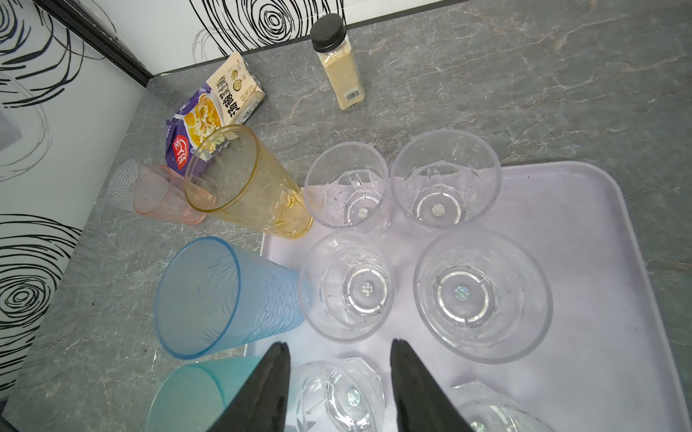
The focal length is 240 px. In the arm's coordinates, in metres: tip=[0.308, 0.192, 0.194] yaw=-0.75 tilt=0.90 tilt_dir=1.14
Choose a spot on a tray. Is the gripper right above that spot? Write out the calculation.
Tray: at (597, 380)
Where the gripper would land: (399, 329)
Offset right in the picture ≈ 0.153 m
Offset up in the picture ≈ -0.034 m
Picture right, in the arm's axes = (cos(yaw), sin(yaw)) = (cos(-0.75), sin(-0.75)) = (0.732, -0.682)
Picture up, in the arm's axes = (-sin(yaw), cos(yaw)) = (0.682, 0.732)
Move = offset right × picture right + offset up × picture up = 0.153 × (0.732, -0.682) + (-0.034) × (0.682, 0.732) = (0.089, -0.129) m
Target = tip + move = (0.308, 0.192) + (0.089, -0.129) = (0.397, 0.063) m
Length of the move = √(0.089² + (-0.129)²) = 0.157 m
Lined up (within 0.02 m)? 0.157 ≥ 0.02, so no
